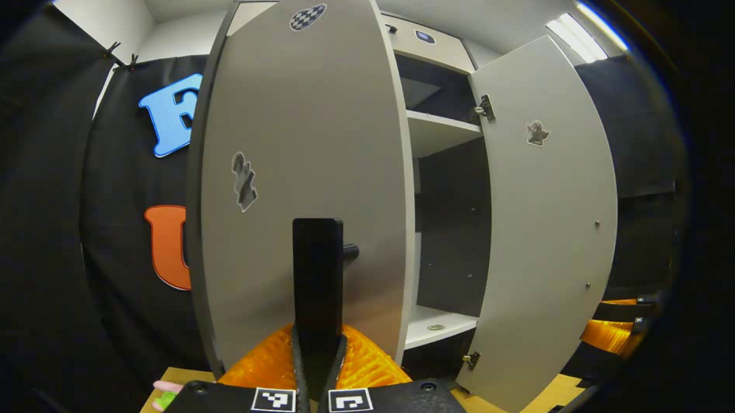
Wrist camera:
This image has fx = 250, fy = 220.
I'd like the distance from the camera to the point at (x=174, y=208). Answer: 530 millimeters from the camera.
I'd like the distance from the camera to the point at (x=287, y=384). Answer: 71 millimeters from the camera.
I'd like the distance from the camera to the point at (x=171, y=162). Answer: 546 millimeters from the camera.
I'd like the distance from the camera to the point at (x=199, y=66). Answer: 581 millimeters from the camera.
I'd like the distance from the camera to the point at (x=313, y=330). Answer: 113 millimeters from the camera.
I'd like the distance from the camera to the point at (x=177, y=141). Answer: 554 millimeters from the camera.
